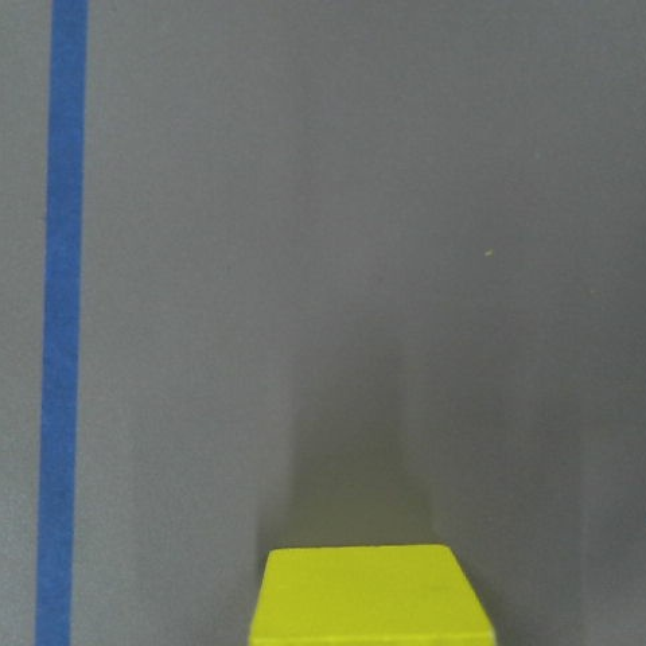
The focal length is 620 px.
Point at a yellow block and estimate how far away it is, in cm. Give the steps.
Position in the image: (395, 595)
Edge pixels: (260, 595), (474, 595)
Size in pixels = 474 − 260 = 214 px
Actual size ≈ 4.9 cm
Depth = focal length × actual size ÷ size in pixels = 620 × 4.9 ÷ 214 = 14.2 cm
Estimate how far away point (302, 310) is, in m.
0.176
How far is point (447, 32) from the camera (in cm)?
17.1
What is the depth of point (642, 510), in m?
0.174
